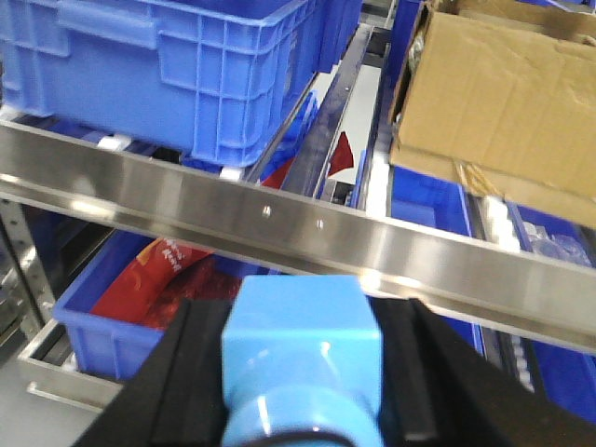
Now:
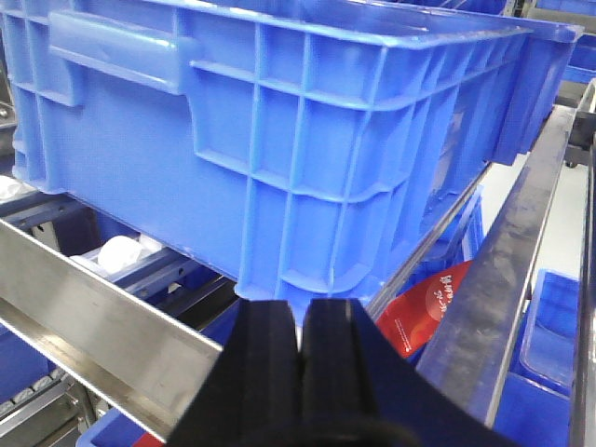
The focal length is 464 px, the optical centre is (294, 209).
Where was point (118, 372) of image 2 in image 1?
[104, 222]
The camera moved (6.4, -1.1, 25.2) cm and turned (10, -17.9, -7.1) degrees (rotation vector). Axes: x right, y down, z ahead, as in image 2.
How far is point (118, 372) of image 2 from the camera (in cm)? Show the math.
In image 1: (104, 222)
Lens distortion: small
Without the rotation = (104, 222) rotated by (-10, 17.9, 7.1) degrees = (252, 287)
Parallax in x = 252 - 118 = 134 px
Pixels from centre = 252 - 294 = -42 px
Depth = (focal length * move right - pixels from centre * move ahead) / parallax = (464 * 6.4 - (-42) * 25.2) / 134 = (2969.6 - (-1058.4)) / 134 = 4028 / 134 = 30.1 cm
